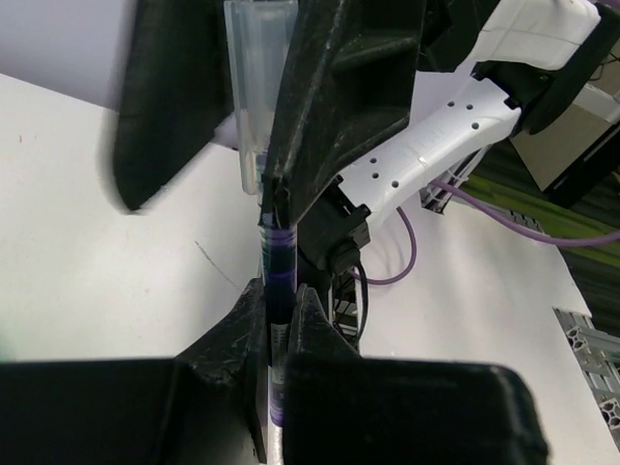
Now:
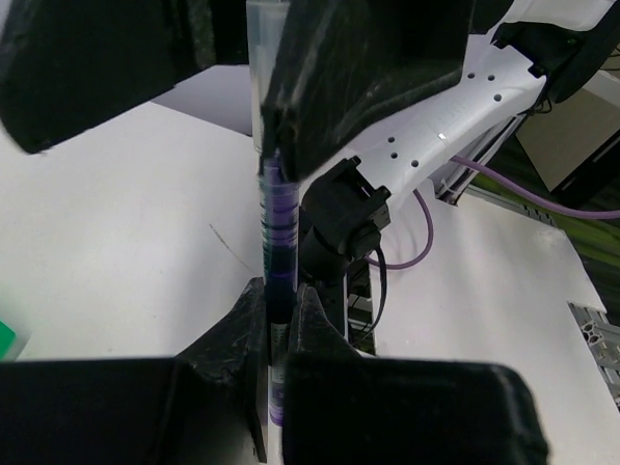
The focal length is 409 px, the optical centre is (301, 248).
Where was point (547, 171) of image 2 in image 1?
[539, 171]
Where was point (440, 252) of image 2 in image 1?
[426, 263]
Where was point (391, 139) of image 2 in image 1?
[372, 160]
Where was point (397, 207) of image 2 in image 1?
[377, 224]
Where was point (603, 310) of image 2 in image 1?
[589, 315]
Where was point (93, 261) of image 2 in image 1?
[79, 282]
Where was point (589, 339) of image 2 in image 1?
[573, 345]
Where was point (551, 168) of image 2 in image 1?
[543, 168]
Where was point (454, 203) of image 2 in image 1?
[440, 212]
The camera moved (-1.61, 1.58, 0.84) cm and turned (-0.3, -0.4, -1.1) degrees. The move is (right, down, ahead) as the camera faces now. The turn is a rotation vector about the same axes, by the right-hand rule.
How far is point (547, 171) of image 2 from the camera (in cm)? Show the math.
In image 1: (539, 171)
Lens distortion: small
Without the rotation = (539, 171) rotated by (0.3, 0.4, 1.1) degrees = (545, 173)
Shift in x = 545 - 547 = -2 px, too small to triangulate
Estimated depth: about 329.5 cm
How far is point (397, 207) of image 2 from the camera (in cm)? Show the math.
In image 1: (377, 224)
Lens distortion: small
Without the rotation = (377, 224) rotated by (0.3, 0.4, 1.1) degrees = (380, 223)
Shift in x = 380 - 397 = -17 px
Pixels from centre = 380 - 301 = 79 px
Depth = (focal length * move right - pixels from centre * move ahead) / shift = (409 * (-1.61) - 79 * 0.84) / (-17) = (-658.49 - 66.36) / (-17) = -724.85 / (-17) = 42.6 cm
